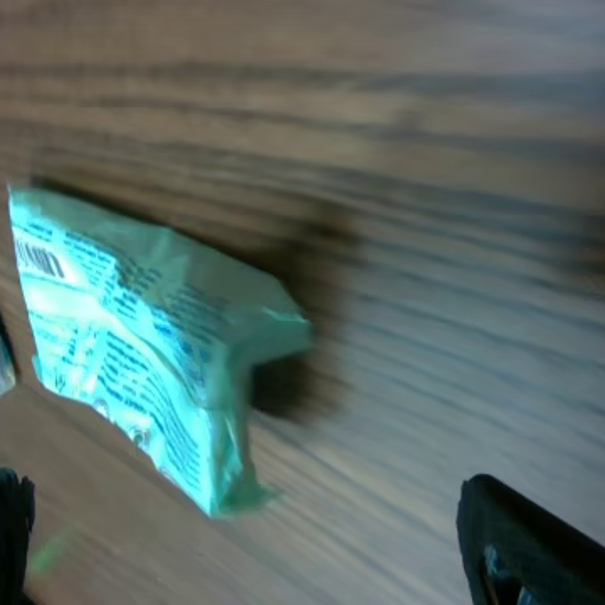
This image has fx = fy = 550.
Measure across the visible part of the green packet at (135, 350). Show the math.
Physical size ≈ 6.1 cm
Edges: (105, 416), (187, 239)
Apparent size = sqrt((187 - 105)^2 + (416 - 239)^2) = 195 px
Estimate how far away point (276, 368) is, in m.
0.167
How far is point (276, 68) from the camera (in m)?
0.124
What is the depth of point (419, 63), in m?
0.107
